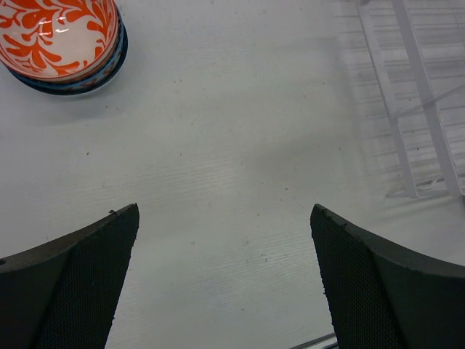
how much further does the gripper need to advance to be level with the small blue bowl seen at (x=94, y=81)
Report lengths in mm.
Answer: 173 mm more.
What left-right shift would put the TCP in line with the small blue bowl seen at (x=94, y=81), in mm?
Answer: Best guess: 130 mm to the left.
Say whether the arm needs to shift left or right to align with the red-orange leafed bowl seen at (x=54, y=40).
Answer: Hmm, left.
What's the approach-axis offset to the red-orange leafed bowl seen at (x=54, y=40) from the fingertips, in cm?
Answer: Approximately 22.3 cm.
